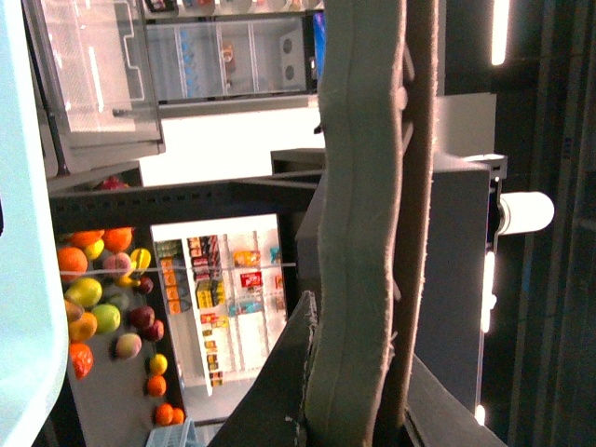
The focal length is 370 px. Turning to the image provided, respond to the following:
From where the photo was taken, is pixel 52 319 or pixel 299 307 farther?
pixel 52 319

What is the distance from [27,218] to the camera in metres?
0.20

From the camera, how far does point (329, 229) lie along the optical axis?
0.212ft

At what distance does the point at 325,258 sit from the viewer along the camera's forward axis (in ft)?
0.21

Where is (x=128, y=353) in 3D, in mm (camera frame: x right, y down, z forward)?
(-537, 400, 1171)

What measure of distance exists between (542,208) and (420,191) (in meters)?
0.79

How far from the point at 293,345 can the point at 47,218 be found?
7.43 inches

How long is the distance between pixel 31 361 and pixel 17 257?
0.06 metres

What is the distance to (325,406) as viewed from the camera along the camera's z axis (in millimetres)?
63

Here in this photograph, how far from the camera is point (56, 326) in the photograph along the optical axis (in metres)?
0.20

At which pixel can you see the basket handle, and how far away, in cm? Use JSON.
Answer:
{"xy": [358, 233], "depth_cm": 6.2}

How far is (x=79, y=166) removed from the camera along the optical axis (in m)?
0.73

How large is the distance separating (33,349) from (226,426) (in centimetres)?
19.4

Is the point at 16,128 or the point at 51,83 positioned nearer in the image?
the point at 16,128

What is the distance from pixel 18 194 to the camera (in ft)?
0.64

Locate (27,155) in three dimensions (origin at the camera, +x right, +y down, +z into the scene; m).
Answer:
(-0.142, -0.038, 0.193)

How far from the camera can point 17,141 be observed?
0.628 feet

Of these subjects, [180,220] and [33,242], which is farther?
[180,220]
